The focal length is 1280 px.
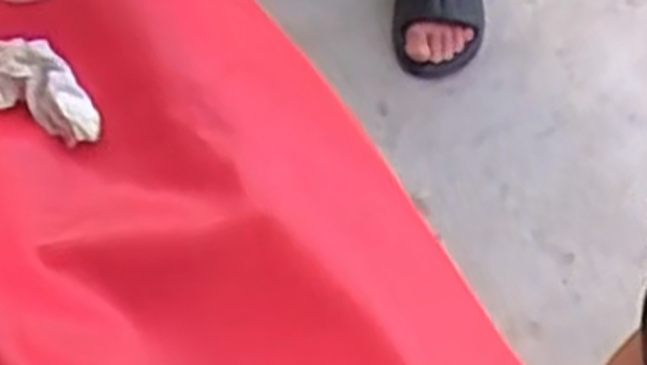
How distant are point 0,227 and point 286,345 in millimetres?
158

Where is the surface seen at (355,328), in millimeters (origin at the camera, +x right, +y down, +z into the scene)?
(17, 78, 685)

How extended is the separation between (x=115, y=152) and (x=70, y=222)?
0.05m

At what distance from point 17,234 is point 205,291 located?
9.9 centimetres

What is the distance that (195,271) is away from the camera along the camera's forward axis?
0.68m

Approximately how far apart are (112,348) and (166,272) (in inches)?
1.92

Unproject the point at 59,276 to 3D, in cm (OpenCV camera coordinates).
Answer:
(-13.4, 4.8, 67.1)

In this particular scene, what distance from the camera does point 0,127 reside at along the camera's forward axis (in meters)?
0.70

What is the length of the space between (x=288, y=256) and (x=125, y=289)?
0.284 feet

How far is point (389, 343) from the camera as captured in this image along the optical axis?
0.68 metres

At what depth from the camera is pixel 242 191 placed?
2.274ft

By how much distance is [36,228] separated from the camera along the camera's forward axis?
2.210 feet

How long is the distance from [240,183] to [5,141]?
12.4 cm

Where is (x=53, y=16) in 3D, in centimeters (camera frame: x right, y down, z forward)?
(-16.6, -10.3, 80.6)

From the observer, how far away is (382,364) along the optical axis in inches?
26.69

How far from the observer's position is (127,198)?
2.248 ft

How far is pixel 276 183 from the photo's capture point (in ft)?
2.29

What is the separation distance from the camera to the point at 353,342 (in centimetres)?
68.1
